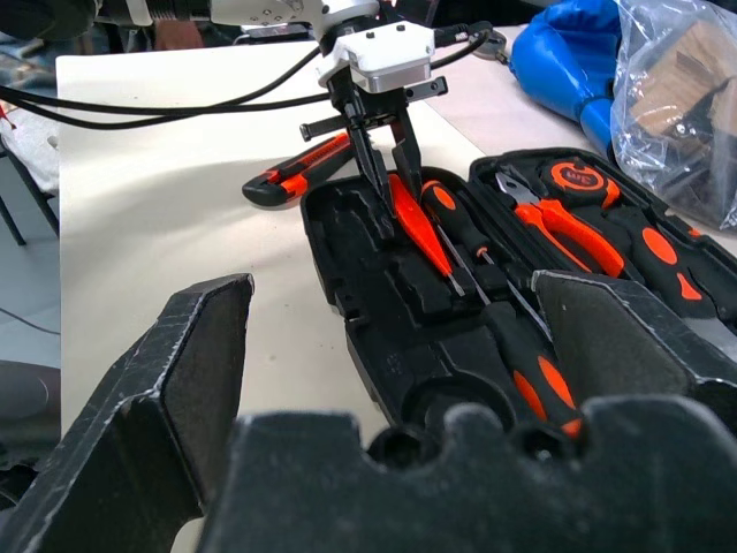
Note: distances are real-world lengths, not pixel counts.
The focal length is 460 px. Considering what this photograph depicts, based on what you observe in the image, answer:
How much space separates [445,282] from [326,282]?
0.255ft

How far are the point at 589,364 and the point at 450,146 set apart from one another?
0.418 m

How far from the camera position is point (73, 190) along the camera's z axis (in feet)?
1.199

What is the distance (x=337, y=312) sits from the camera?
297 millimetres

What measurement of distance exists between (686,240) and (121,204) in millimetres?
435

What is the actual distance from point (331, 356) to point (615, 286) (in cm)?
21.4

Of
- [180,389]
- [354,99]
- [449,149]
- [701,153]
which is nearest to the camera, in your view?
[180,389]

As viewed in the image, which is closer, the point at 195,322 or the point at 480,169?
the point at 195,322

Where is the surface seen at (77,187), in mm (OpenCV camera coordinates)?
(-231, -70, 369)

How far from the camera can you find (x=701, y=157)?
14.71 inches

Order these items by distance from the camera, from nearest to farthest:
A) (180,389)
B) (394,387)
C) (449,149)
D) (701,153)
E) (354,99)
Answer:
(180,389) < (394,387) < (354,99) < (701,153) < (449,149)

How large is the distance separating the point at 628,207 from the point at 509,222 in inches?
4.52

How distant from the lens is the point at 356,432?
5.1cm

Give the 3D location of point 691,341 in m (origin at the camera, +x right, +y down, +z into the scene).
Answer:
(0.046, 0.010, 0.062)

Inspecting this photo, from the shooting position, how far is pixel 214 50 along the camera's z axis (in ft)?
1.954

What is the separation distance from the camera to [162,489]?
61mm

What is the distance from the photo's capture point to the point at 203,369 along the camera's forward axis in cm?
6.9

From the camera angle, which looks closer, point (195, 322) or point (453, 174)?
point (195, 322)

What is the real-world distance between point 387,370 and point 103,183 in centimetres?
28.9

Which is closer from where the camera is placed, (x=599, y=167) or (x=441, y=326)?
(x=441, y=326)

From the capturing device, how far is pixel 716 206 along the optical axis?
38.2cm

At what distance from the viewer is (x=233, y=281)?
88 millimetres

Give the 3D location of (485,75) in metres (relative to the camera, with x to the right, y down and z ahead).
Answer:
(0.169, -0.268, 0.617)
